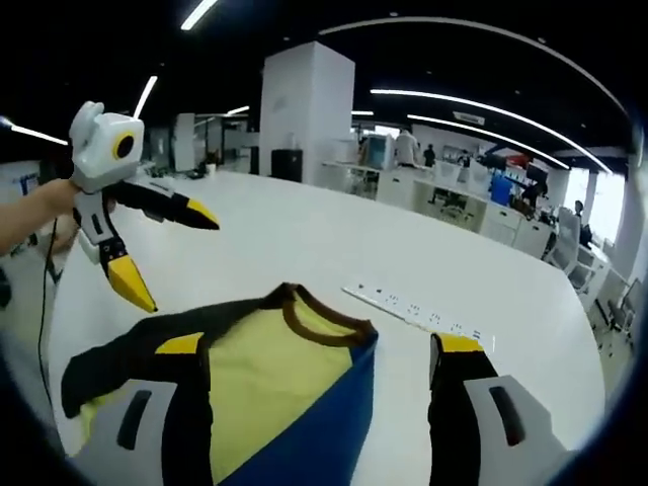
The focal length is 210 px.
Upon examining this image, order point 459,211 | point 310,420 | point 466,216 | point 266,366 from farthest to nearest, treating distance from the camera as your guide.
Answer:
point 459,211
point 466,216
point 266,366
point 310,420

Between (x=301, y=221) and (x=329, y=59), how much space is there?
9.733 ft

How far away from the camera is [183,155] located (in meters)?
5.62

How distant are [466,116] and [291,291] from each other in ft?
20.71

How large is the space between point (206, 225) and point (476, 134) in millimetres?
6963

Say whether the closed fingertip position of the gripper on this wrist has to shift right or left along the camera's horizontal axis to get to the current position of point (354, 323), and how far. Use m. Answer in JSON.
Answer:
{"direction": "right", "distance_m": 0.037}

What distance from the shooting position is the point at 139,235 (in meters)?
0.51

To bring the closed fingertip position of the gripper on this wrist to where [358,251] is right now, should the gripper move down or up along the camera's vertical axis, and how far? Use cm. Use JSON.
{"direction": "up", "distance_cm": 3.7}

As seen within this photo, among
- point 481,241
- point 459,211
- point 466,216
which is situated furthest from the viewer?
point 459,211

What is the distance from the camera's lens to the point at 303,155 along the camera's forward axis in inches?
104.44

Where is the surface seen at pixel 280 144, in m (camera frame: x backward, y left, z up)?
(-2.791, 0.558, 1.419)

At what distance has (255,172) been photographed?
342.2 centimetres

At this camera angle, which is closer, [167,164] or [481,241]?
[481,241]

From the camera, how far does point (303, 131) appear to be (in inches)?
99.17

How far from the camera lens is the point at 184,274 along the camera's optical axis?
0.37m

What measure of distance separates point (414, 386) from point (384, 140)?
87.52 inches

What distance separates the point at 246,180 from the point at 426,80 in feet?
13.60

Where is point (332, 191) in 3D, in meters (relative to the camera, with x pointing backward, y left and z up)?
(-1.024, -0.060, 0.253)

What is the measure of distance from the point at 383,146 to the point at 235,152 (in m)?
5.85

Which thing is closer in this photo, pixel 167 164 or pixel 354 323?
pixel 354 323

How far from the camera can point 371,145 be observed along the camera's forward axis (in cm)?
215.0

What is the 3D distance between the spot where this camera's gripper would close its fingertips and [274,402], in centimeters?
13.7

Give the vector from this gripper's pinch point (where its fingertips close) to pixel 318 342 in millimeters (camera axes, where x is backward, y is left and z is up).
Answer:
(-132, 14, -74)

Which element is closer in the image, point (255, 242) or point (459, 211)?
point (255, 242)

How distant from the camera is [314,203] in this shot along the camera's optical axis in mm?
834

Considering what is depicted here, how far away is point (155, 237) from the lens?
19.66 inches

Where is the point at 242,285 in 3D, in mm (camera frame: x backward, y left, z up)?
(-363, 139, -74)
